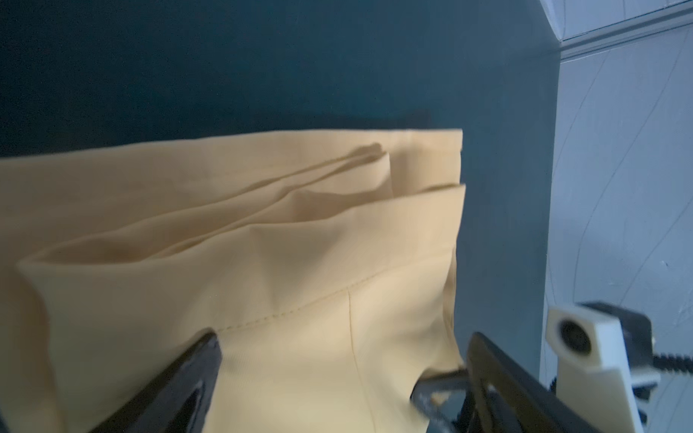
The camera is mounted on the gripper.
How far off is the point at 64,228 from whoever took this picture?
0.072 m
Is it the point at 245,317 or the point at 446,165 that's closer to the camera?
the point at 245,317
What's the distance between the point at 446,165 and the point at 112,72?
0.194 m
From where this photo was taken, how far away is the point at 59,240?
0.072 m
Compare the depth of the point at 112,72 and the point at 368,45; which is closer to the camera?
the point at 112,72
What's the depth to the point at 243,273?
0.102 m
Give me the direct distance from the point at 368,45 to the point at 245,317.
0.151 m
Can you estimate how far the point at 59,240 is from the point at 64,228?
0.004 m
